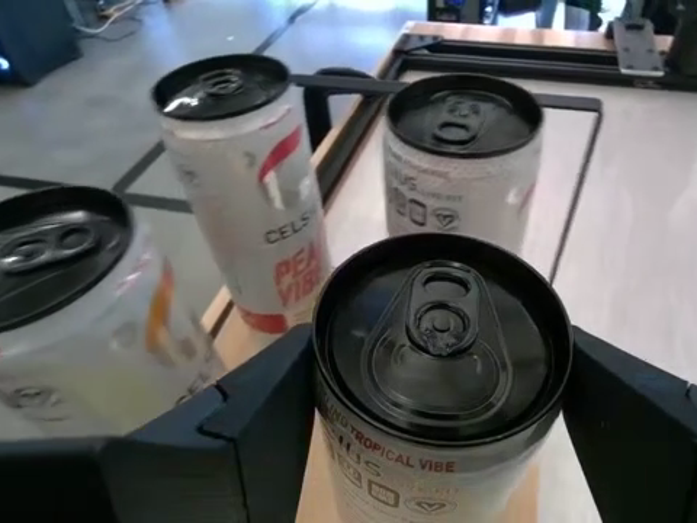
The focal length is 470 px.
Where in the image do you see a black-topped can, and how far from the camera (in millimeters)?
(436, 381), 86 millimeters

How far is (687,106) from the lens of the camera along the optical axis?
1.819ft

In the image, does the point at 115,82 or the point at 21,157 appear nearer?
the point at 21,157

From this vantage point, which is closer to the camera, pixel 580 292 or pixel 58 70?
pixel 580 292

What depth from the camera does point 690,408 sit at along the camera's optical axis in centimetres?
6.2

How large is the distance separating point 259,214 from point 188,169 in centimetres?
3.1

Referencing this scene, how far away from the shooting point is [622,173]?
0.47 metres

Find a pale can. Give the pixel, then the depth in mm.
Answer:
[50,314], 114 mm

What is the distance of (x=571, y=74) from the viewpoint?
1.985 ft

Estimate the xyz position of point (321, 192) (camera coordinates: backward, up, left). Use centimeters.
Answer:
(-46.0, 6.6, 2.5)

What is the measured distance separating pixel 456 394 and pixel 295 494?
0.04 m

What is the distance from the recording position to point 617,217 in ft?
1.38

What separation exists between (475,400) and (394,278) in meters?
0.03

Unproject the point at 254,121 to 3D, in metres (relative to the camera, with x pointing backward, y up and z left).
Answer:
(-0.172, 0.050, 0.033)

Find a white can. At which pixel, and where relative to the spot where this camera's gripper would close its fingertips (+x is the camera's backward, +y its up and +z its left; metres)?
(240, 183), offset (-0.078, 0.050, 0.062)

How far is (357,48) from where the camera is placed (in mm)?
2669

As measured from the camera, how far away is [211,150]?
176 mm

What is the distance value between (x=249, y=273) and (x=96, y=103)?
272.8 cm

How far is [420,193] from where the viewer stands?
16.1 centimetres

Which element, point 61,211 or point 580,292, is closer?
point 61,211
